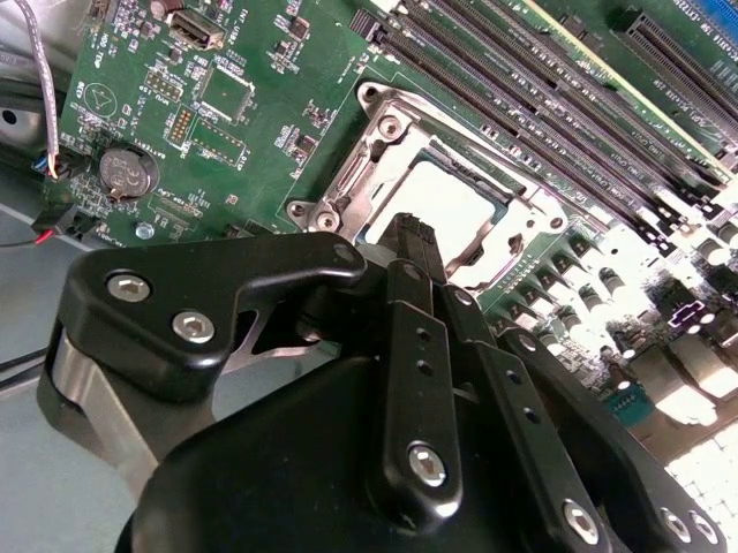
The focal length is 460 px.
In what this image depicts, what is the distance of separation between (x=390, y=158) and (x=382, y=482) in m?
0.132

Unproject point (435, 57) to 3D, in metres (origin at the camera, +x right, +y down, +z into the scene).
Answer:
(0.024, -0.076, 0.159)

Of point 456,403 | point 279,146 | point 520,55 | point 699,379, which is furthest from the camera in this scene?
point 699,379

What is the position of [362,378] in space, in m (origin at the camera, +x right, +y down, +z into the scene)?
(-0.001, 0.020, 0.085)

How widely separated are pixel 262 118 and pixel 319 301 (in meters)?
0.097

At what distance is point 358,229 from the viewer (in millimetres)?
190

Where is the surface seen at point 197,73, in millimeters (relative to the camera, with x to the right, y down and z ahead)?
(-63, -74, 166)

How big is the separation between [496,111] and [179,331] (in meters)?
0.140

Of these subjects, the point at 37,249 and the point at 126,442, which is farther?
the point at 37,249

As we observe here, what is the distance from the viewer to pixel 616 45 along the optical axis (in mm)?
157

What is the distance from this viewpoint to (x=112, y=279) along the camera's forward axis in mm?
75

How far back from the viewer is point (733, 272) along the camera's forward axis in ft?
0.659

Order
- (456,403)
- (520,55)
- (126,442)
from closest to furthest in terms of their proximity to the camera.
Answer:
(126,442), (456,403), (520,55)

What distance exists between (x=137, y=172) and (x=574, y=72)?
0.169 m

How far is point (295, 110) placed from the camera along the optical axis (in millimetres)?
172

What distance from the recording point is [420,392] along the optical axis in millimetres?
78

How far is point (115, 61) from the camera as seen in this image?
0.165 m

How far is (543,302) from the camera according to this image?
207 mm

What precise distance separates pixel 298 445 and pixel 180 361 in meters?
0.022

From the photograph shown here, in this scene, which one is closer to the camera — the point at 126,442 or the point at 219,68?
the point at 126,442

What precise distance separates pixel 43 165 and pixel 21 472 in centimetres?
10.7

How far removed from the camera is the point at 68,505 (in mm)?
128

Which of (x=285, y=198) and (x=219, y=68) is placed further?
(x=285, y=198)
